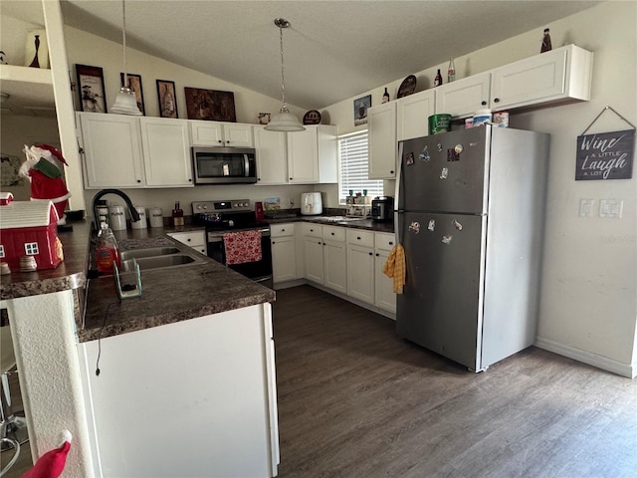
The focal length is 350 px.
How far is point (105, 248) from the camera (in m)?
1.708
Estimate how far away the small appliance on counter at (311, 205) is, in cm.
468.0
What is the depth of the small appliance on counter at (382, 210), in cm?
369.9
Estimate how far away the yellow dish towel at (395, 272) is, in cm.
269.1
